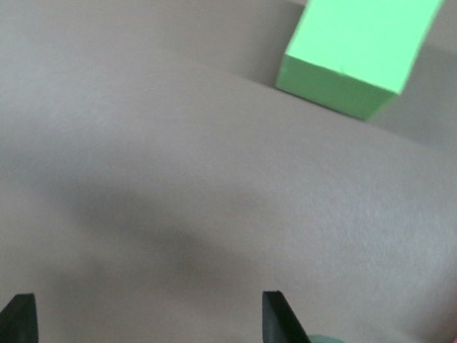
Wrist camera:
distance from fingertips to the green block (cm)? Approx. 17.7 centimetres
